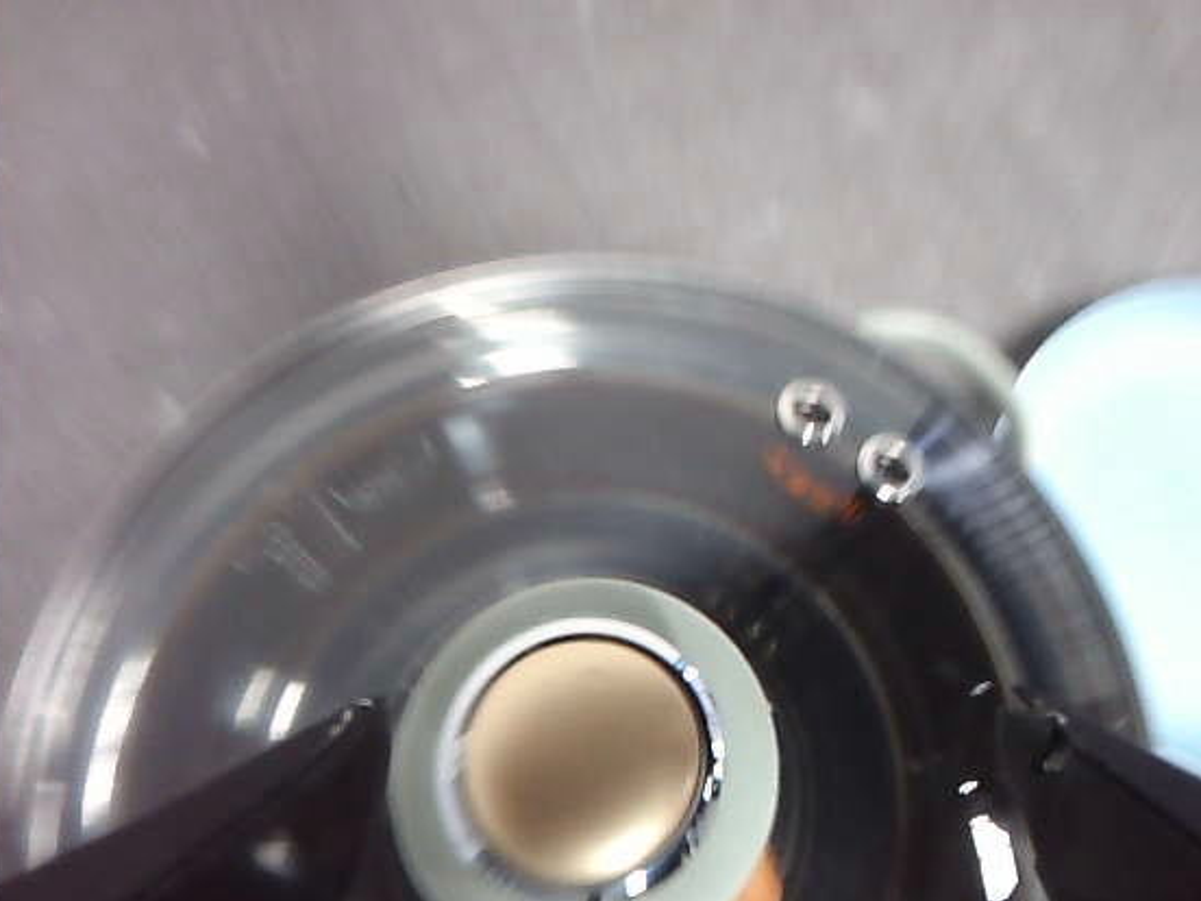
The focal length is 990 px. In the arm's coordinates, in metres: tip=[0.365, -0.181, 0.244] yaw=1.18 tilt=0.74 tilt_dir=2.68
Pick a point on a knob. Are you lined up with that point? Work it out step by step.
Knob: pixel (584, 762)
Where the gripper would land if it went straight down: (685, 758)
Gap right in the image ≈ -0.017 m
Gap up in the image ≈ -0.001 m
Image right, in the arm's axes = (cos(yaw), sin(yaw)) = (cos(1.18), sin(1.18)) = (0.381, 0.925)
Image up, in the arm's axes = (-sin(yaw), cos(yaw)) = (-0.925, 0.381)
Move = gap right × image right + gap up × image up = -0.017 × (0.381, 0.925) + (-0.001) × (-0.925, 0.381) = (-0.006, -0.016) m
Target = tip + move = (0.365, -0.181) + (-0.006, -0.016) = (0.359, -0.197) m
Length of the move = √((-0.006)² + (-0.016)²) = 0.017 m
Lined up (within 0.02 m)? 0.017 < 0.02, so yes
